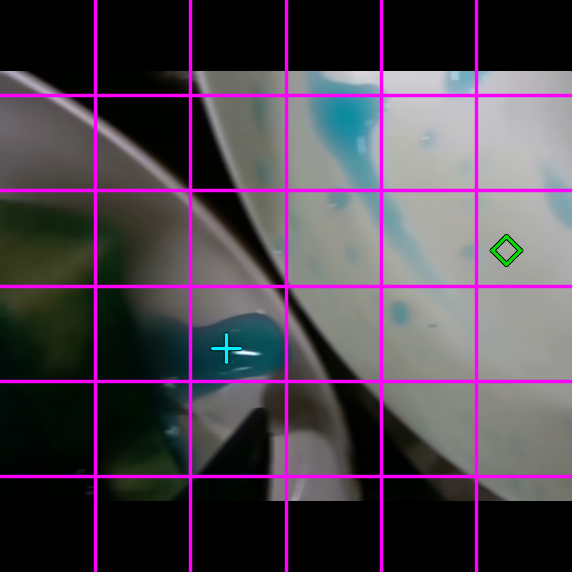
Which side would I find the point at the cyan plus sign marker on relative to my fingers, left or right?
left

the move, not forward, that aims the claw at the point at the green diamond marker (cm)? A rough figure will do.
4 to the right, 4 up

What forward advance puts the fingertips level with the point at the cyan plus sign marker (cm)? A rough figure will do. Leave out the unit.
1

